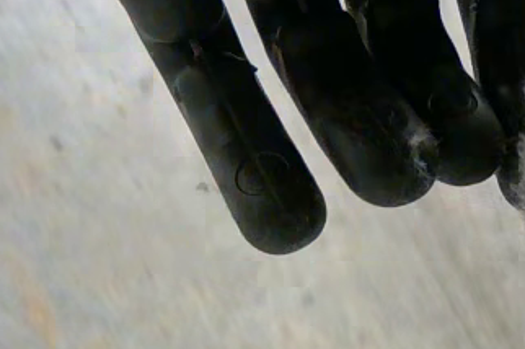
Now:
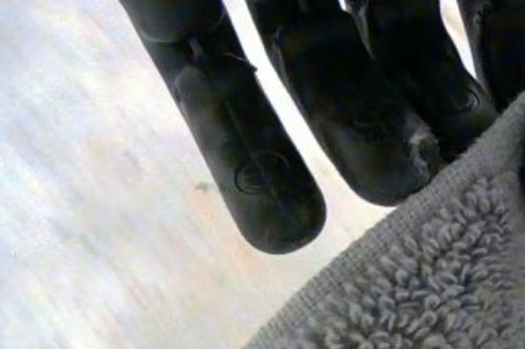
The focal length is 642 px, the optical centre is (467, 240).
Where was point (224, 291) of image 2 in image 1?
out of view
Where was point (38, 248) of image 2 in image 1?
out of view
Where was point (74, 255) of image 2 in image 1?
out of view
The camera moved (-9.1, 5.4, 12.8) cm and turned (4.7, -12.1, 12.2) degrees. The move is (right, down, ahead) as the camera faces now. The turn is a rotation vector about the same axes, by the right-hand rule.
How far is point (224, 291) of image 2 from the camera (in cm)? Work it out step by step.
Match in image 1: out of view, so can't triangulate
Estimated depth ≈ 53.8 cm
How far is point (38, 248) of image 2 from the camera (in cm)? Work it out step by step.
Match in image 1: out of view, so can't triangulate
Estimated depth ≈ 55.5 cm
